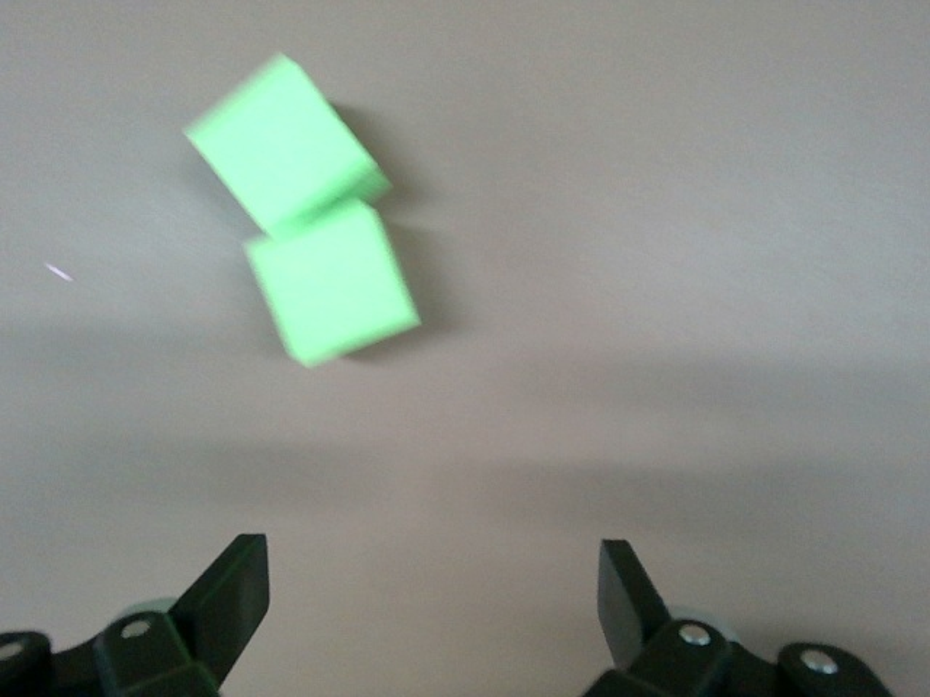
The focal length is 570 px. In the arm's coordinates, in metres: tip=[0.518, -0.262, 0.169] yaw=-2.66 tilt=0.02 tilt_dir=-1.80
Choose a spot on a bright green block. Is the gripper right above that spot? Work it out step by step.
Bright green block: at (330, 282)
Where the gripper would land: (449, 437)
Gap right in the picture ≈ -0.055 m
Gap up in the picture ≈ 0.090 m
Picture right, in the arm's axes = (cos(yaw), sin(yaw)) = (cos(-2.66), sin(-2.66)) = (-0.886, -0.463)
Picture up, in the arm's axes = (-sin(yaw), cos(yaw)) = (0.463, -0.886)
Move = gap right × picture right + gap up × picture up = -0.055 × (-0.886, -0.463) + 0.090 × (0.463, -0.886) = (0.090, -0.054) m
Goal = tip + move = (0.518, -0.262) + (0.090, -0.054) = (0.608, -0.316) m
Distance to move = √(0.090² + (-0.054)²) = 0.105 m
Lined up (within 0.02 m)? 0.105 ≥ 0.02, so no
